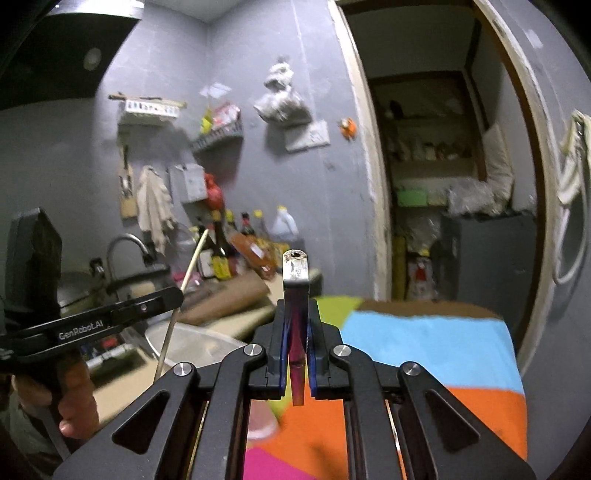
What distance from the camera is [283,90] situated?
2.259 ft

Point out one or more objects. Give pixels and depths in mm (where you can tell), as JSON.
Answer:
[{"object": "doorway", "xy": [443, 185], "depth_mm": 1571}, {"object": "cloth", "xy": [436, 343], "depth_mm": 312}, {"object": "flat metal utensil handle", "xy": [294, 270], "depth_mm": 87}, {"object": "sink tap", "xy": [138, 239]}]

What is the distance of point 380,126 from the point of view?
1694mm

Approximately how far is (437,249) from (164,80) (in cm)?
194.6

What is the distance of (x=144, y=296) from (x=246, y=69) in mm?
1100

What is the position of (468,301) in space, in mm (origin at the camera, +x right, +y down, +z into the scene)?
(893, 277, 879)

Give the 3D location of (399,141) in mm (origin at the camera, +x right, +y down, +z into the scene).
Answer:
(912, -902, 1656)

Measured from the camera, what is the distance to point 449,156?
4.828 ft

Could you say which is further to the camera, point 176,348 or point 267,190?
point 267,190

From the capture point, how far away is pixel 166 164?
0.82 metres

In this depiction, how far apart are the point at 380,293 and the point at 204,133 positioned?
38.80 inches

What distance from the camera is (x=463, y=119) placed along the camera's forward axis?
4.231 feet

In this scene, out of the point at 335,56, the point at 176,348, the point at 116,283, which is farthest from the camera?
the point at 335,56

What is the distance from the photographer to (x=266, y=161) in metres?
0.87

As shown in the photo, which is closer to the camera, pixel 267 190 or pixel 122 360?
pixel 122 360

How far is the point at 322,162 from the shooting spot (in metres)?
0.76

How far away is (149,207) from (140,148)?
0.26 metres

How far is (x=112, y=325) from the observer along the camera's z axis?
94 millimetres
